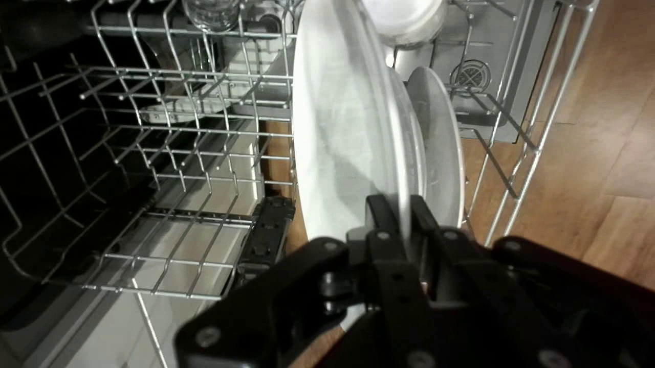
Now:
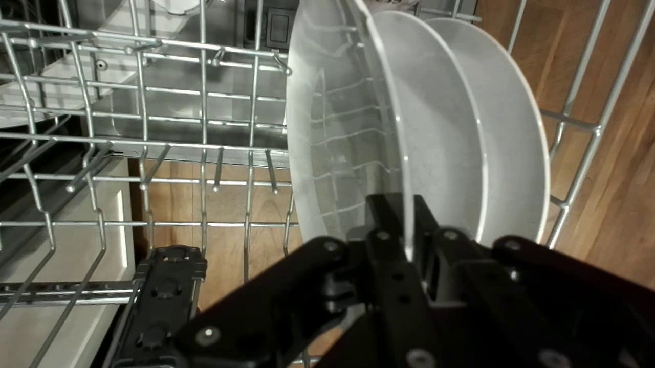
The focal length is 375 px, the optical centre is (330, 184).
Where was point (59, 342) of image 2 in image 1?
[216, 246]
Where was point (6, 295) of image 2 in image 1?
[189, 217]
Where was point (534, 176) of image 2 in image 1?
[455, 185]
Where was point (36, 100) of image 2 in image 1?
[198, 106]
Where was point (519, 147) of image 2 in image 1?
[450, 166]
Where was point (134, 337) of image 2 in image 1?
[251, 248]
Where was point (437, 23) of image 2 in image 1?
[423, 72]
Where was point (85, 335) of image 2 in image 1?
[231, 244]
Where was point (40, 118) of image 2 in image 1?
[201, 116]
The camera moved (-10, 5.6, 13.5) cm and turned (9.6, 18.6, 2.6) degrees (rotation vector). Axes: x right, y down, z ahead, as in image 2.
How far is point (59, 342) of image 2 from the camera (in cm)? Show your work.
Same point in image 1: (216, 246)
Lens distortion: small
With the camera's turn undone = (216, 246) rotated by (-9.6, -18.6, -2.6) degrees = (57, 341)
Disparity in x = 57 - 59 = -2 px, too small to triangulate
Depth by eye ≈ 53.3 cm
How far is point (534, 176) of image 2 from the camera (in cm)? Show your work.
Same point in image 1: (455, 185)
Lens distortion: small
With the camera's turn undone = (455, 185) rotated by (-9.6, -18.6, -2.6) degrees = (331, 244)
Disparity in x = 331 - 534 = -203 px
Pixels from centre = 331 - 330 = 1 px
Depth = (focal length * move right - pixels from centre * move ahead) / disparity = (375 * (-10) - 1 * 13.5) / (-203) = (-3750 - 13.5) / (-203) = -3763.5 / (-203) = 18.5 cm
